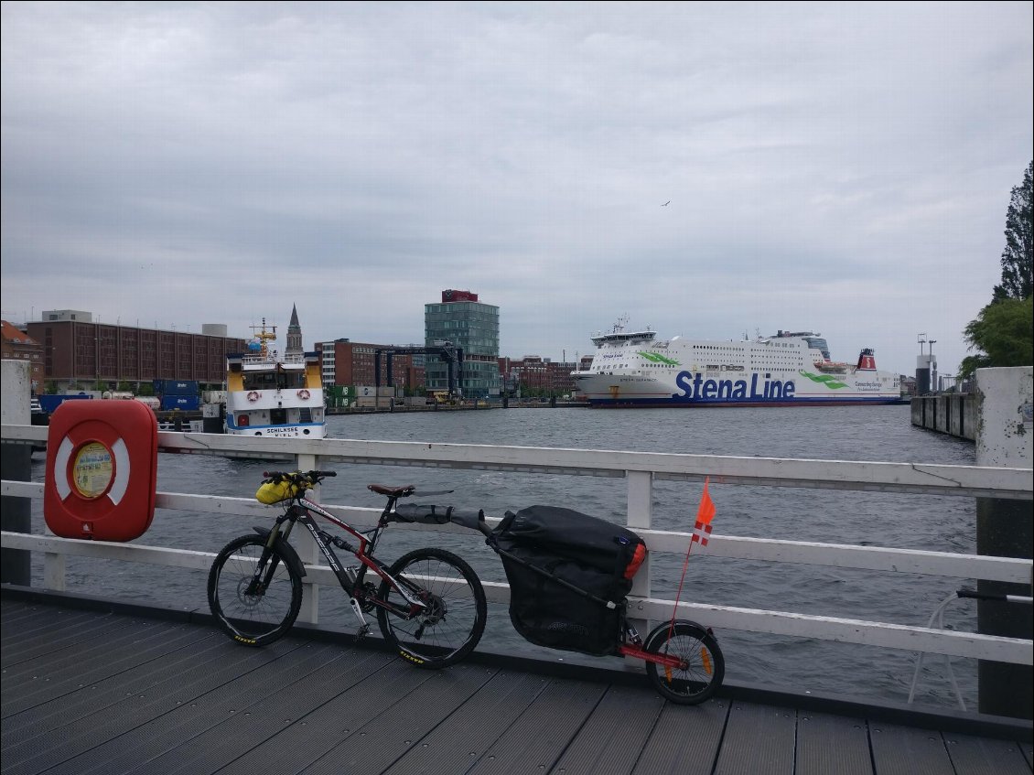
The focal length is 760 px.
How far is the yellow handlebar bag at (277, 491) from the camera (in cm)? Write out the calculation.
Opposite edges: (255, 495), (298, 491)
True size ≈ 22.2 cm
Size in pixels = √((298 − 255)² + (495 − 491)²) = 43 px
Distance from the camera = focal length × true size / size in pixels = 760 × 22.2 / 43 = 392.4 cm
